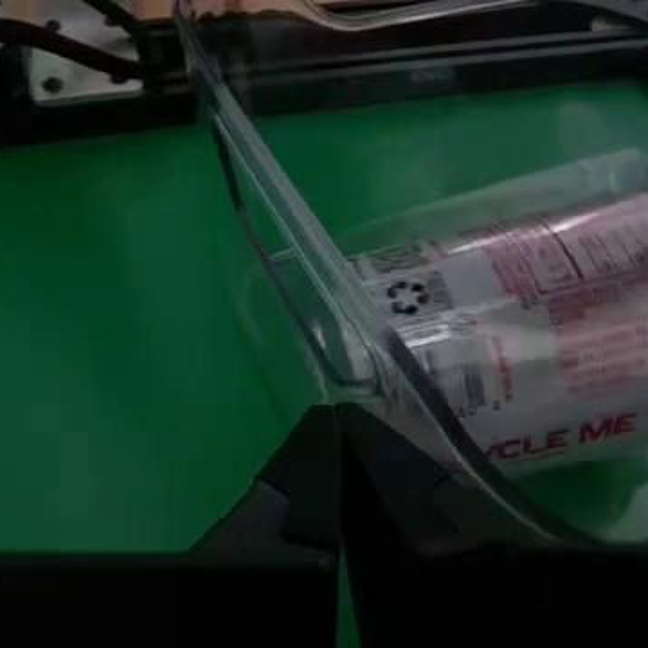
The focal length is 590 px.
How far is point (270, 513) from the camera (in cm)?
6.5
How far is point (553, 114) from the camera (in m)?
0.324
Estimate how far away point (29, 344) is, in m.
0.217
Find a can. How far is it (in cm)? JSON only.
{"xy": [614, 324], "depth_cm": 13.0}
